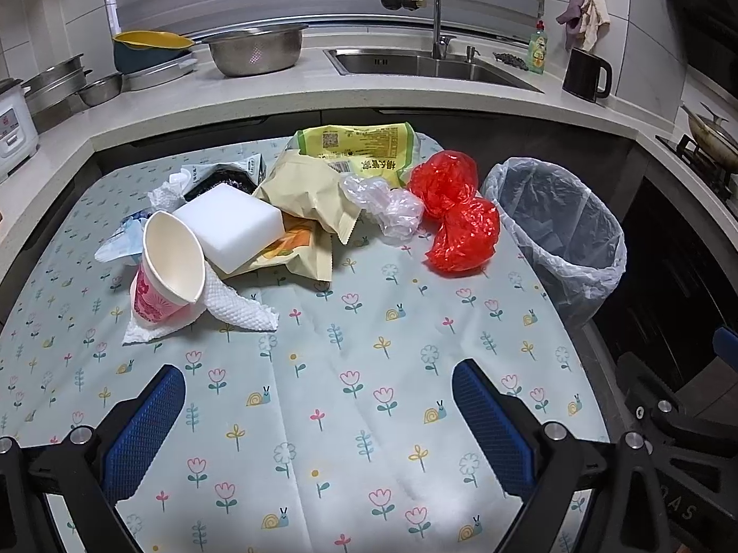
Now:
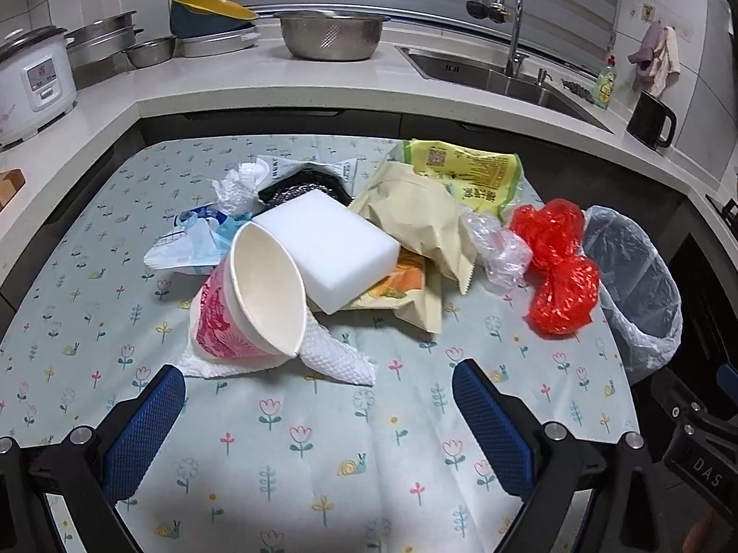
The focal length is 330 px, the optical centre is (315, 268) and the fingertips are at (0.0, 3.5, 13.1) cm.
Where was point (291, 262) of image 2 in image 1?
[193, 236]
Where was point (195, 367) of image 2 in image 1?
[138, 334]
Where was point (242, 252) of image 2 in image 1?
[153, 232]
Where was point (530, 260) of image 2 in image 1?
[423, 211]
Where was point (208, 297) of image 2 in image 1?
[138, 274]
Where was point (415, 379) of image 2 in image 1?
[312, 322]
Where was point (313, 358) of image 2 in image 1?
[218, 309]
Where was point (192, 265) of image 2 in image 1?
[129, 254]
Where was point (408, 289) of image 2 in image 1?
[296, 246]
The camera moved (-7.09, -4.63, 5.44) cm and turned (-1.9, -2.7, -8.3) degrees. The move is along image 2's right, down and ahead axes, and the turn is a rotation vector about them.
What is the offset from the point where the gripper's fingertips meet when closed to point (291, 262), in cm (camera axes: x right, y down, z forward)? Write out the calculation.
Same point in image 1: (193, 236)
Lens distortion: too large to triangulate
Depth by eye ≈ 21.8 cm
Right of the camera = (x - centre x) × depth / focal length = (291 - 315) × 21.8 / 330 = -1.6 cm
Down from the camera = (y - centre y) × depth / focal length = (262 - 268) × 21.8 / 330 = -0.4 cm
Offset = (right, down, depth) - fingertips = (-1.6, -0.4, 21.8) - (0.0, 3.5, 13.1) = (-1.6, -3.9, 8.7) cm
Would the fingertips close on that exact spot? no
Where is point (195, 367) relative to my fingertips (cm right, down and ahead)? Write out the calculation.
Same point in image 1: (138, 334)
Lens distortion: noticeable, but triangulation still works here
Without the rotation = (138, 334) rotated by (1.9, 2.7, 8.3) degrees = (152, 297)
Disparity in y = 297 - 367 = -70 px
Pixels from centre = 297 - 268 = 29 px
Depth = (focal length × move down - pixels from centre × move ahead) / disparity = (330 × (-4.63) - 29 × 5.44) / (-70) = (-1527.9 - 157.76) / (-70) = -1685.66 / (-70) = 24.1 cm
Right of the camera ≈ -9.6 cm
Down from the camera ≈ 7.9 cm
Offset = (right, down, depth) - fingertips = (-9.6, 7.9, 24.1) - (0.0, 3.5, 13.1) = (-9.6, 4.4, 11.0) cm
Would the fingertips close on that exact spot? no
